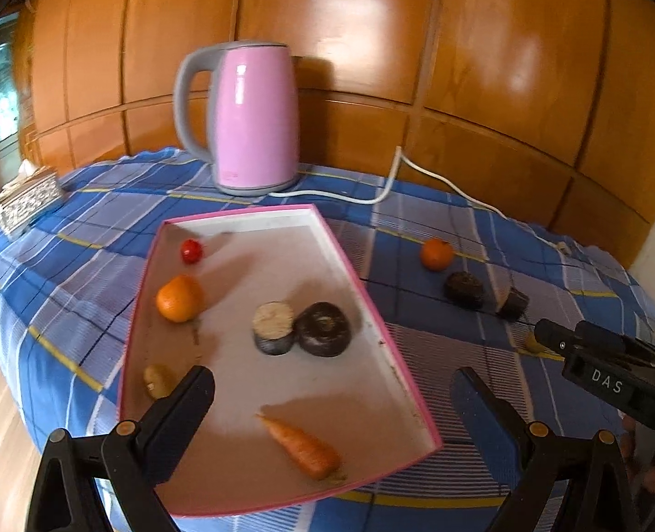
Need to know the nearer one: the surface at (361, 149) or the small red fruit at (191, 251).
The small red fruit at (191, 251).
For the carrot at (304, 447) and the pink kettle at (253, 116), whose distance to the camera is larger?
The pink kettle.
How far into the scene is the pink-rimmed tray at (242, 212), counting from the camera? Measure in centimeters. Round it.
33 cm.
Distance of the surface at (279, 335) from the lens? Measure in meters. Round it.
0.19 m.
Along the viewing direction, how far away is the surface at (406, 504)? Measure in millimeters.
124 mm.
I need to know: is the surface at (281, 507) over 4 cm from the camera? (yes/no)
Yes.
